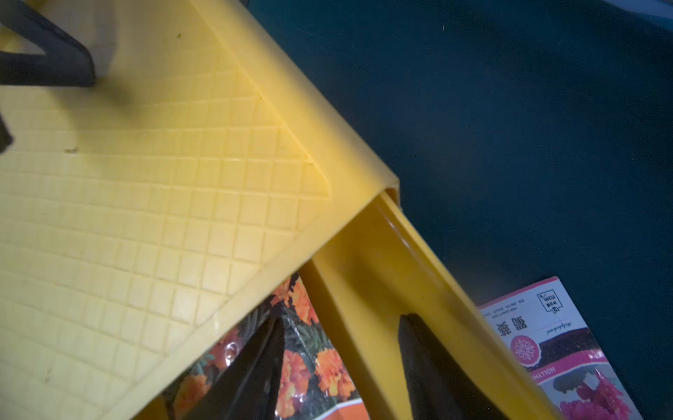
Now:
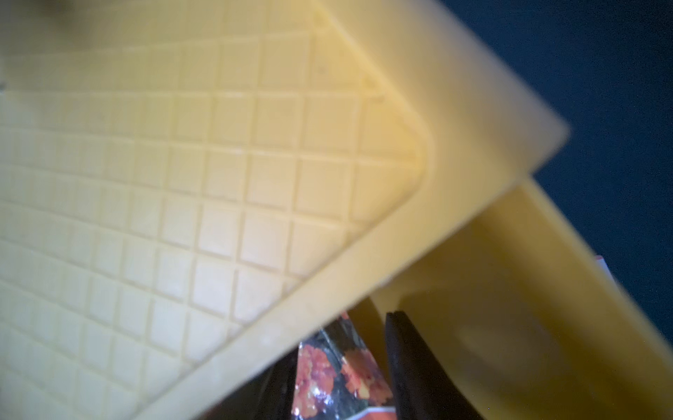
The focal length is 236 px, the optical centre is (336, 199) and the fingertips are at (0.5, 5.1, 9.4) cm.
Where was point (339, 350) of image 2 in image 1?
[312, 353]
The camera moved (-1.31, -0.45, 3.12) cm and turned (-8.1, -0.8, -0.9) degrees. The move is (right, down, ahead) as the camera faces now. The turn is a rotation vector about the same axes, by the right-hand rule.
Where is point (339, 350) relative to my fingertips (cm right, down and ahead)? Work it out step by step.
In image 1: (312, 353)
Lens distortion: small
Corrected for the turn = (312, 353) rotated by (8.1, 0.8, 0.9) degrees = (315, 309)
Parallax in y = 309 - 350 = -41 px
Pixels from centre = 309 - 199 = 110 px
Depth = (focal length * move down - pixels from centre * move ahead) / parallax = (236 * (-0.45) - 110 * 3.12) / (-41) = (-106.2 - 343.2) / (-41) = -449.4 / (-41) = 11.0 cm
Right of the camera ≈ 0.1 cm
Down from the camera ≈ 6.6 cm
Offset = (right, down, depth) - fingertips = (0.1, 6.6, 11.0) - (0.5, 5.1, 9.4) = (-0.4, 1.5, 1.6) cm
Between the fingers? no
